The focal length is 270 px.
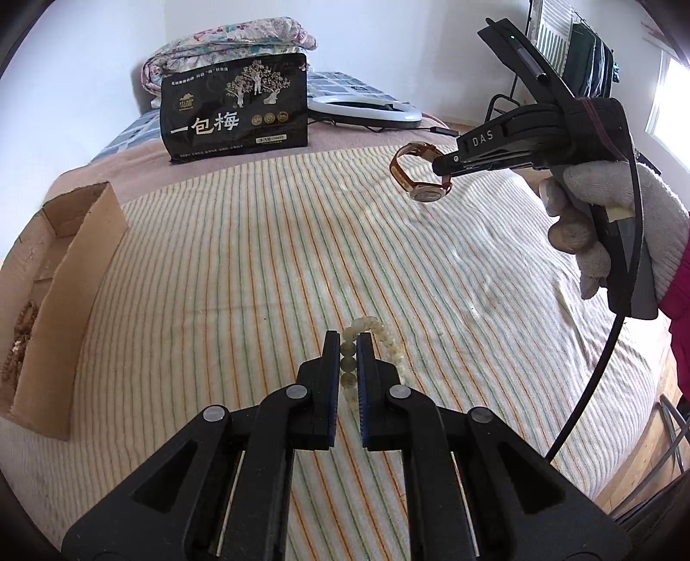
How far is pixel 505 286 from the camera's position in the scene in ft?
0.710

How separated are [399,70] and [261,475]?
1.933 m

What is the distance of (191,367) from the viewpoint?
0.148m

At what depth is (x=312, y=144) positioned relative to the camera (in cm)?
38.5

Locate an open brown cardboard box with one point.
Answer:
(56, 276)

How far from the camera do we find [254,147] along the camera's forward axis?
14.12 inches

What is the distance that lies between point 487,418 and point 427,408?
0.019 meters

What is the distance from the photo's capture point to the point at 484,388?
15.3 centimetres

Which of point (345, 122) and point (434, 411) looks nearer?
point (434, 411)

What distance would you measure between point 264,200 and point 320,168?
0.294 ft

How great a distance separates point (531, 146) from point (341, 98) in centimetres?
58.9

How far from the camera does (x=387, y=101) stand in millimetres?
568

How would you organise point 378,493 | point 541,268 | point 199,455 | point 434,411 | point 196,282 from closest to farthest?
point 199,455 < point 434,411 < point 378,493 < point 196,282 < point 541,268

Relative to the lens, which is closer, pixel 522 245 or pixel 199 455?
pixel 199 455

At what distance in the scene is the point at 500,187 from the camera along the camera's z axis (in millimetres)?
338

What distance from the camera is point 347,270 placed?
0.704 feet

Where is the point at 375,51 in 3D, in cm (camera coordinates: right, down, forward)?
(18.3, -137.3, 121.8)

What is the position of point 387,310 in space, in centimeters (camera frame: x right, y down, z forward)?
(3.0, 2.7, 19.2)

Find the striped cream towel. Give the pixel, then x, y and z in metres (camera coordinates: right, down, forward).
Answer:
(258,259), at (-0.073, -0.011, 0.214)
